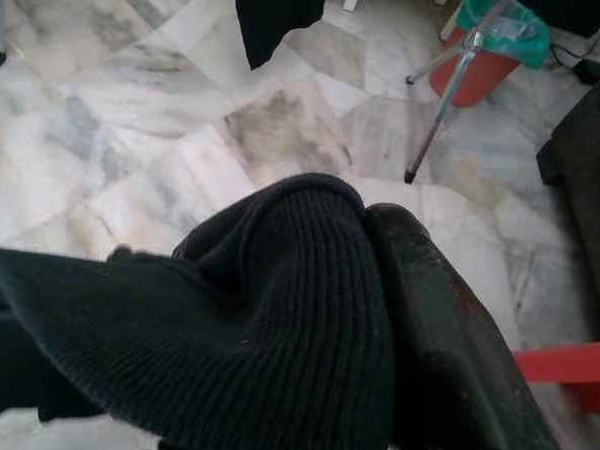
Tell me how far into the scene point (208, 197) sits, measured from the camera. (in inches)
34.2 in.
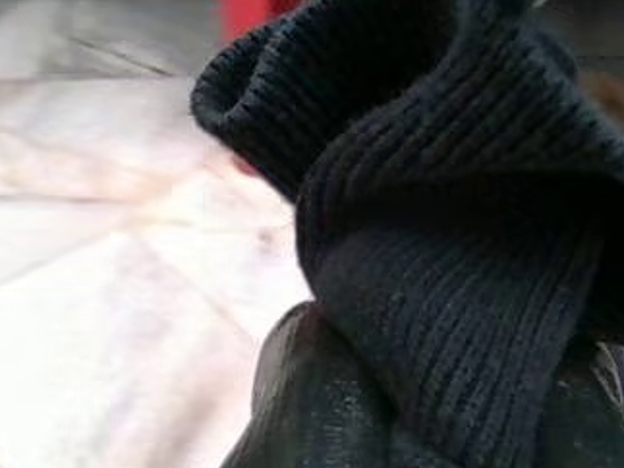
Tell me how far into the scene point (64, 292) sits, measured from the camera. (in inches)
39.1 in.
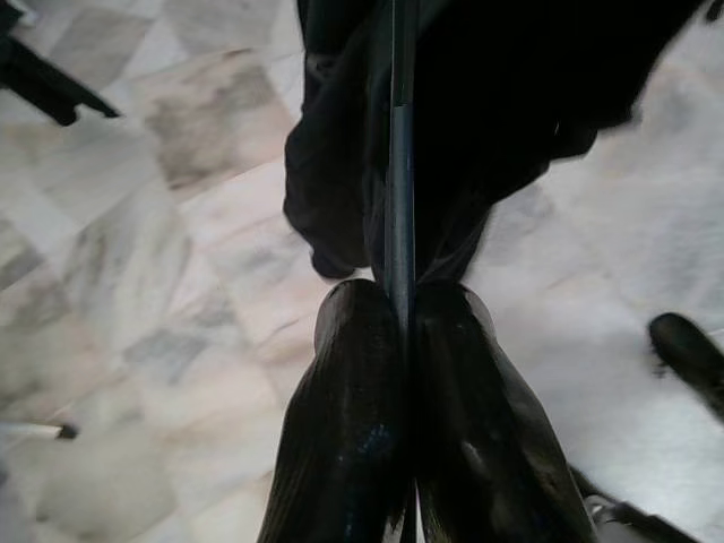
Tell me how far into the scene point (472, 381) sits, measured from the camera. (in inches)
2.4 in.
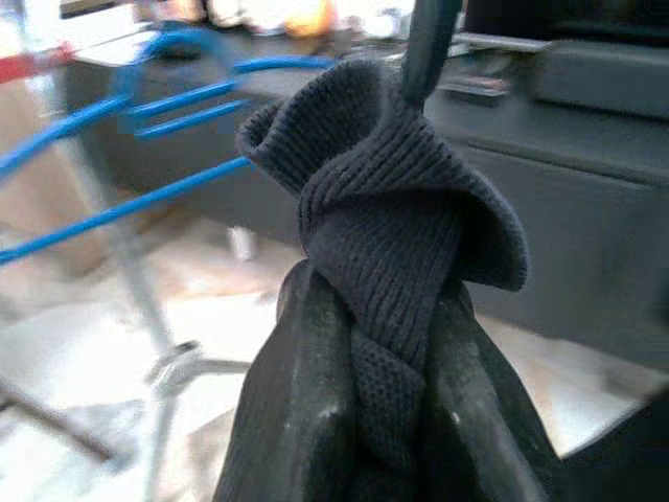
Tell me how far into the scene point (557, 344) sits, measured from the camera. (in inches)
33.4 in.
